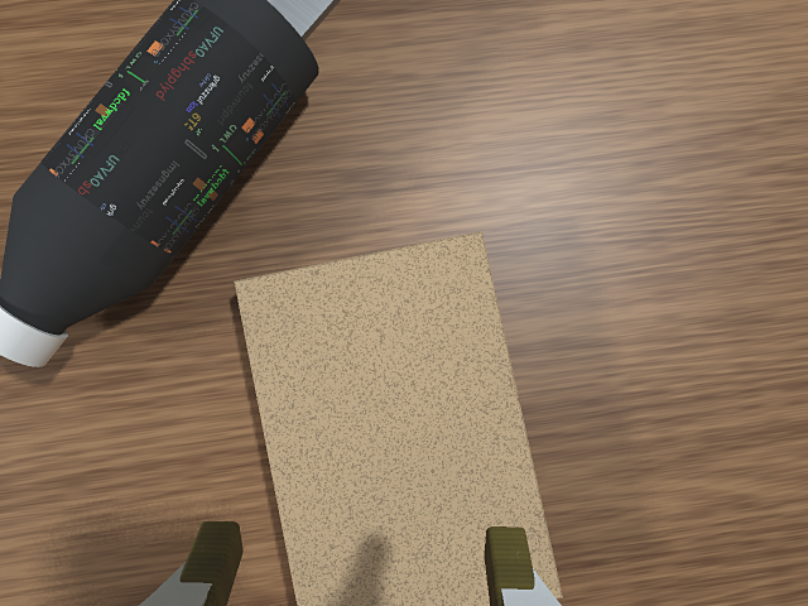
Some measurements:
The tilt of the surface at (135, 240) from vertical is 39°.
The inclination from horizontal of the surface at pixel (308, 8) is 0°.
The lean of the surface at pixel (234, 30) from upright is 76°.
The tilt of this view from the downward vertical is 5°.
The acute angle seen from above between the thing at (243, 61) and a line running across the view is 53°.
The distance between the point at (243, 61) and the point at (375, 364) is 11.7 centimetres.
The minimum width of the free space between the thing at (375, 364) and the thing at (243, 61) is 2.3 centimetres.
